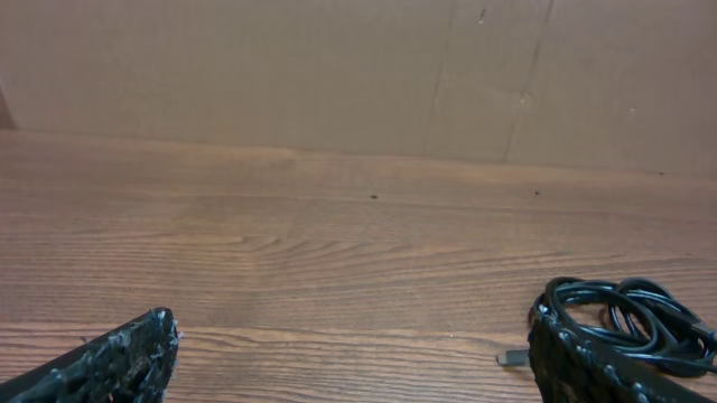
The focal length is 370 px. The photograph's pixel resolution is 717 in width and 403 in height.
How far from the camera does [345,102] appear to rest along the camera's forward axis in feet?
1.91

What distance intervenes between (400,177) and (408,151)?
0.309 ft

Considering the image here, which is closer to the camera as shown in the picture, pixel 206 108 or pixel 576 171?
pixel 206 108

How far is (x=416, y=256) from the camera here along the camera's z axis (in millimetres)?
390

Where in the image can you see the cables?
[627,314]

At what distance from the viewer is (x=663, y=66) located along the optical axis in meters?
0.58

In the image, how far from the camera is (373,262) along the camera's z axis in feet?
1.24

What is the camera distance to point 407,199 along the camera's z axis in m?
0.49

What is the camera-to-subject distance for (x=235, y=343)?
0.916ft

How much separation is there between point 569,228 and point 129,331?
1.664 ft

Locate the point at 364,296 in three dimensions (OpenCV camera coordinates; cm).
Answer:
(0.5, 8.6, 33.4)

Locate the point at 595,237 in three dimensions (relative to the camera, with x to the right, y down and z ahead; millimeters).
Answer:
(298, 45, 456)

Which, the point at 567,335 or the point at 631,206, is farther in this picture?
the point at 631,206

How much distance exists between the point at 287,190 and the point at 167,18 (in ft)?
1.00

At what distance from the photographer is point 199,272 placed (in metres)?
0.34

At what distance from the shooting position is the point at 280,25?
0.53m

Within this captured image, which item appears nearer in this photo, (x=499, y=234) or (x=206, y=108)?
(x=499, y=234)

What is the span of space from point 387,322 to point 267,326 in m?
0.10
